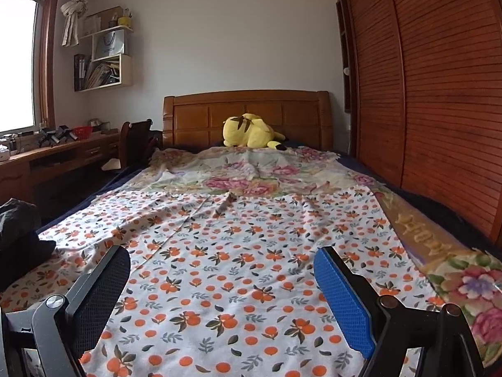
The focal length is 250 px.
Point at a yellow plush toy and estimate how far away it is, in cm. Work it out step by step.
Location: (247, 130)
Edge pixels: (223, 129), (277, 132)
Span in the image = √((277 − 223)² + (132 − 129)²) = 54 px
Actual span ≈ 40.6 cm
Depth = focal length × actual span / span in the image = 250 × 40.6 / 54 = 188.0 cm
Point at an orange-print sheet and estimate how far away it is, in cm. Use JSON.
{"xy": [222, 335], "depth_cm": 34.9}
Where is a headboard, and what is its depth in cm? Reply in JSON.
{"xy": [195, 118], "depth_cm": 205.8}
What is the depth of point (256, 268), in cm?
54.1
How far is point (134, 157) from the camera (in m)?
1.563
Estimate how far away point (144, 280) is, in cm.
50.0
